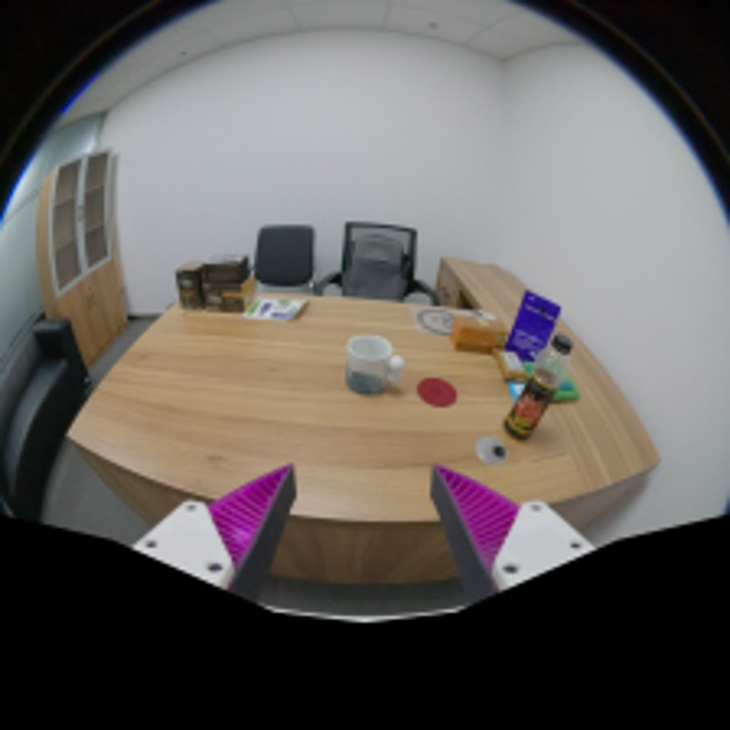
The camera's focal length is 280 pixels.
Q: Taking the green-capped bottle at (529,405) as the closer one, how much farther is the spot at pixel (164,203)?
A: 174.0 cm B: 107.7 cm
A: B
Q: How far back from the lens is the spot at pixel (493,203)?
A: 106.8 cm B: 165.6 cm
A: B
Q: Where along the depth axis is the spot at pixel (415,366), counting from the camera?
A: 207.4 cm B: 68.2 cm C: 39.1 cm D: 118.9 cm
A: B
